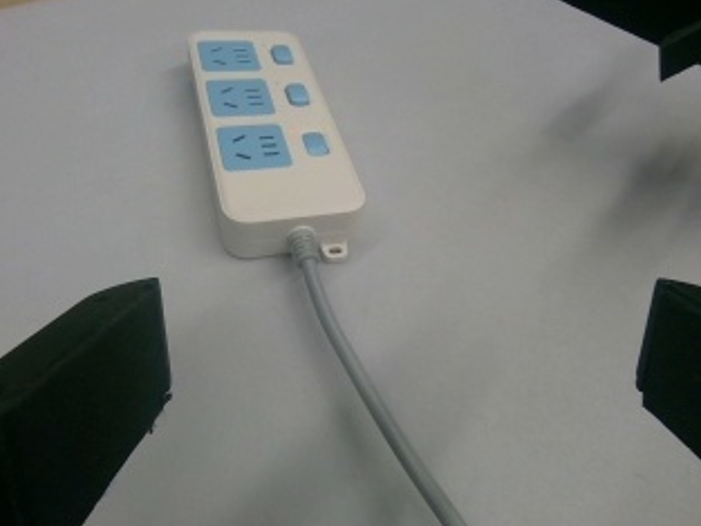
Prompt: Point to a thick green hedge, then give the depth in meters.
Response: No thick green hedge in view, so I can't say.

